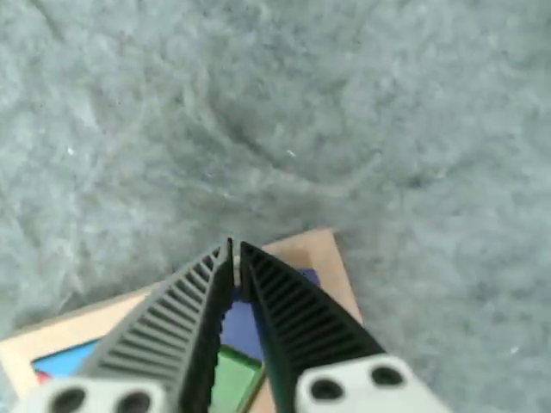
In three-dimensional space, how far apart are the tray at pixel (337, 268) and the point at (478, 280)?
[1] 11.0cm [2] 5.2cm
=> [2]
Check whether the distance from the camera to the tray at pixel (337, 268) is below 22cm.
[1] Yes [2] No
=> [1]
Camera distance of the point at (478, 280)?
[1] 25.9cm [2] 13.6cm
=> [2]
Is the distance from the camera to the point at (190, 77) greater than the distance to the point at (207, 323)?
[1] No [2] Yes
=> [2]
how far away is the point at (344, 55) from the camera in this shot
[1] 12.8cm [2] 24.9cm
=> [1]
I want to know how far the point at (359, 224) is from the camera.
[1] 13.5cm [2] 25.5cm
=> [1]
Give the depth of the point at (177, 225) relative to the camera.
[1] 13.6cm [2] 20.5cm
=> [1]
